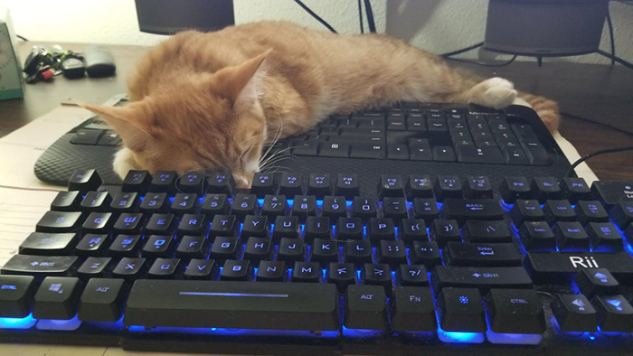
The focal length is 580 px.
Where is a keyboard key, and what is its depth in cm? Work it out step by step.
Pixel: (240, 314)
Edge pixels: (127, 304), (337, 309)
Size in the image = √((337 − 127)² + (309 − 304)²) = 210 px
Actual size ≈ 11.4 cm
Distance = focal length × actual size / size in the image = 580 × 11.4 / 210 = 31.5 cm
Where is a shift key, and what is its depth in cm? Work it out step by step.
Pixel: (480, 277)
Edge pixels: (430, 276), (531, 278)
Size in the image = √((531 − 430)² + (278 − 276)²) = 101 px
Actual size ≈ 5.7 cm
Distance = focal length × actual size / size in the image = 580 × 5.7 / 101 = 32.7 cm
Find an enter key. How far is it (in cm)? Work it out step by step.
Pixel: (482, 254)
Edge pixels: (443, 253), (521, 256)
Size in the image = √((521 − 443)² + (256 − 253)²) = 78 px
Actual size ≈ 4.6 cm
Distance = focal length × actual size / size in the image = 580 × 4.6 / 78 = 34.2 cm
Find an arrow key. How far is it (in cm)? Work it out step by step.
Pixel: (574, 313)
Edge pixels: (553, 301), (596, 326)
Size in the image = √((596 − 553)² + (326 − 301)²) = 50 px
Actual size ≈ 2.6 cm
Distance = focal length × actual size / size in the image = 580 × 2.6 / 50 = 30.2 cm
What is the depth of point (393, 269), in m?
0.341
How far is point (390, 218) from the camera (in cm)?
37.4
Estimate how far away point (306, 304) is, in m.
0.313
